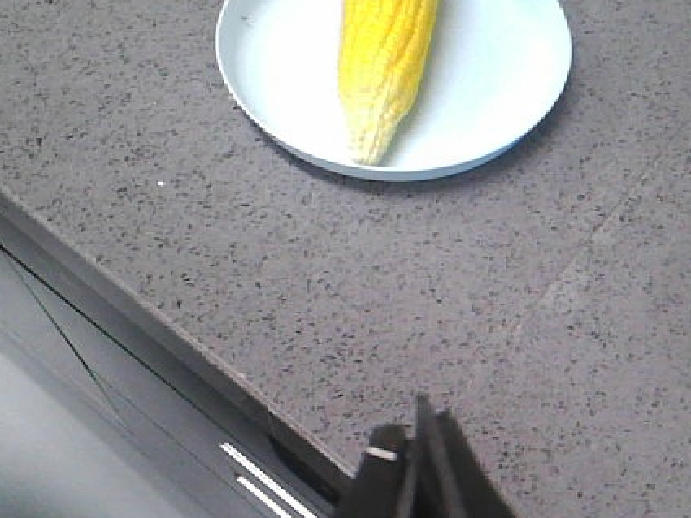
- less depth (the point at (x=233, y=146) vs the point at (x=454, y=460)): The point at (x=454, y=460).
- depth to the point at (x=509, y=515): 86 millimetres.
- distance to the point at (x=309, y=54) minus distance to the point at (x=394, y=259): 67 millimetres.
